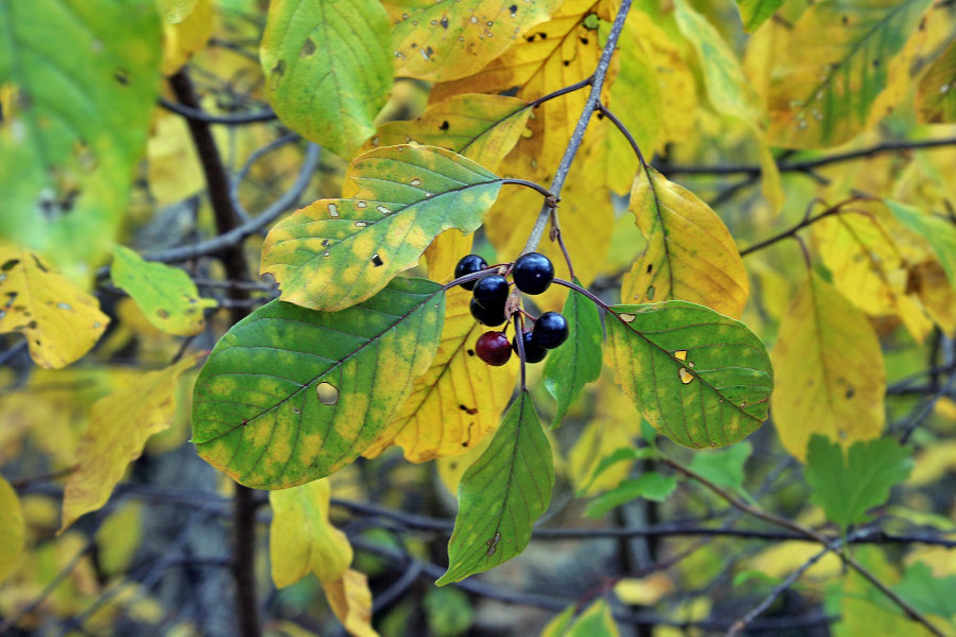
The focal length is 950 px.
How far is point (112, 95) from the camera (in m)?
0.133
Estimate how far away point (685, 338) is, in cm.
18.8
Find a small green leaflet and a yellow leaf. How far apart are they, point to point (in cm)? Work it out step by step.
Small green leaflet: at (312, 383), depth ~ 18.3 cm
Yellow leaf: at (826, 370), depth ~ 30.6 cm
Offset across the image ~ 14.3 cm
Depth offset = 30.6 - 18.3 = 12.3 cm
Distance = sqrt(offset across the image**2 + depth offset**2) = sqrt(14.3**2 + 12.3**2) = 18.9 cm
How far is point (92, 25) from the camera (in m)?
0.134
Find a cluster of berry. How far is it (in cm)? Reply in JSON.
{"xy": [494, 308], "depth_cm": 18.2}
